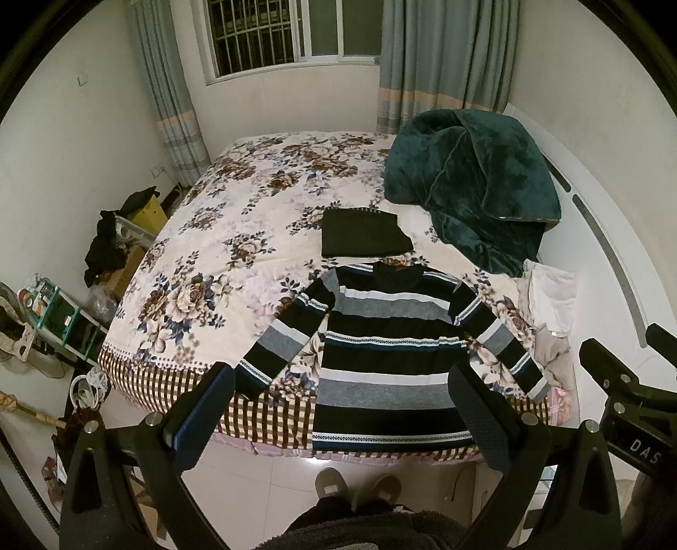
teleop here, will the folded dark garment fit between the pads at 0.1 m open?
No.
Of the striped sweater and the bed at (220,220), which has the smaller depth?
striped sweater
